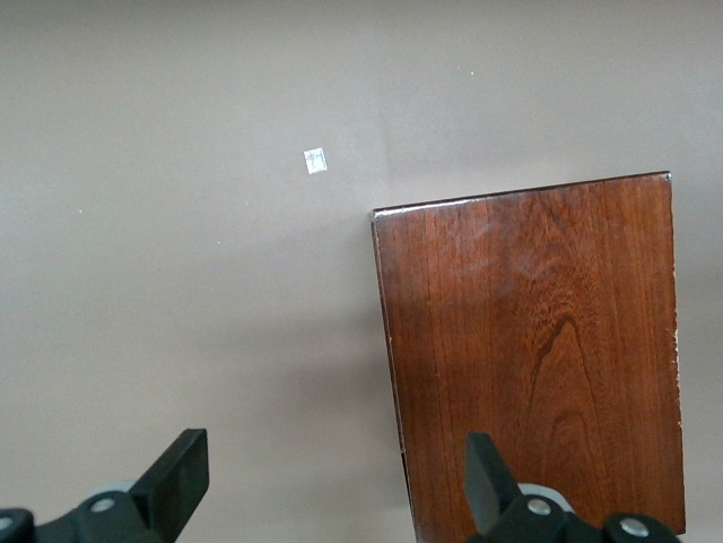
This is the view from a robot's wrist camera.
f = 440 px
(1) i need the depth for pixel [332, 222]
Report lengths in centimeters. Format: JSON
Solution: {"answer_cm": 57.1}
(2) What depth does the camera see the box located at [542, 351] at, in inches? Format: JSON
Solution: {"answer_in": 15.2}
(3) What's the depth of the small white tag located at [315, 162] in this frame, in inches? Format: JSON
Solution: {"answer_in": 22.1}
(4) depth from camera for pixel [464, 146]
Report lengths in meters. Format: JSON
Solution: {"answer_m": 0.564}
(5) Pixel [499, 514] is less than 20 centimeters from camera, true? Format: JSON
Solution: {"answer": true}
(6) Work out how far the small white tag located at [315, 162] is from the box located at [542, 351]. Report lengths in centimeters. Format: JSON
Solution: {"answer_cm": 35.2}
